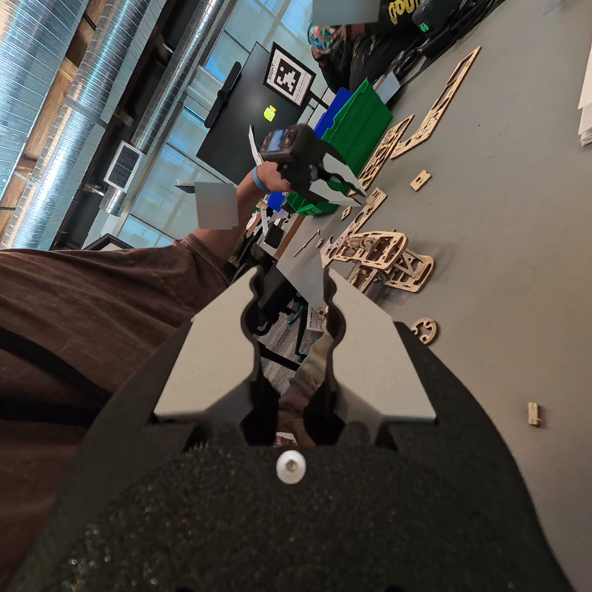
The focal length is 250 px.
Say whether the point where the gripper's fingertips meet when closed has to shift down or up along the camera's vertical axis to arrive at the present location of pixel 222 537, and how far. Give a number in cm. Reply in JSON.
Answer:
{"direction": "down", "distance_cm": 5.5}

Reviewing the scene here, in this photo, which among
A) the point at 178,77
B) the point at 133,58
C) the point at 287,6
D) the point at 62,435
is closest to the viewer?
the point at 62,435

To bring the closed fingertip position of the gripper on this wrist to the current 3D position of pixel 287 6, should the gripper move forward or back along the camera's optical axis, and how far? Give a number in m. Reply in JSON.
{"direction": "forward", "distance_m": 4.313}

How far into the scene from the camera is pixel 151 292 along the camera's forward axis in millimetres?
419

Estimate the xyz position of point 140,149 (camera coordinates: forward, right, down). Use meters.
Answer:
(3.938, -2.466, -2.325)

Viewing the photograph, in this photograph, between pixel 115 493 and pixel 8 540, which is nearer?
pixel 115 493

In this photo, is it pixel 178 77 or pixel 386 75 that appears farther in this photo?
pixel 178 77

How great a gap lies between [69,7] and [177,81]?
2.07 m

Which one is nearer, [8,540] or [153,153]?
[8,540]

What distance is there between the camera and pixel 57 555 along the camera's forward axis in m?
0.04

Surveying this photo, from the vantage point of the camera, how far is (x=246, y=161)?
12.090 feet

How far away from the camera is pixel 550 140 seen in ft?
0.66

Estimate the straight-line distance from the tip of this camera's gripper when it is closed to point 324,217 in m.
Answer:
0.56

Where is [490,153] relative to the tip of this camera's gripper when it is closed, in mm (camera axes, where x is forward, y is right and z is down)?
(101, 199, -130)

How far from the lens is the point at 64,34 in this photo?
2078 millimetres

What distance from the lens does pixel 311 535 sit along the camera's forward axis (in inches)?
1.62

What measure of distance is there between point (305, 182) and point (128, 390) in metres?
0.42

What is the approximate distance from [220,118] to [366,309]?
4357mm

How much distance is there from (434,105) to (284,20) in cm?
623.7

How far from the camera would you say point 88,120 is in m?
2.68

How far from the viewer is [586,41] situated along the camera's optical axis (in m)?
0.22

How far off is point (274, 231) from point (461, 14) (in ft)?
2.37

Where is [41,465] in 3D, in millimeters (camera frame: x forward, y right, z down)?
(198, -203, 135)

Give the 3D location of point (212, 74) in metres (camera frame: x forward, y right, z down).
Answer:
(4.207, -1.413, -3.747)

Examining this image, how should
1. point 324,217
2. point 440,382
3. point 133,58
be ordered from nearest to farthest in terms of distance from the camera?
point 440,382
point 324,217
point 133,58

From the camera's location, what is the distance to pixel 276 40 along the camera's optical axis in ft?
15.05

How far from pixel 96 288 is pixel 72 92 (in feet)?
12.00
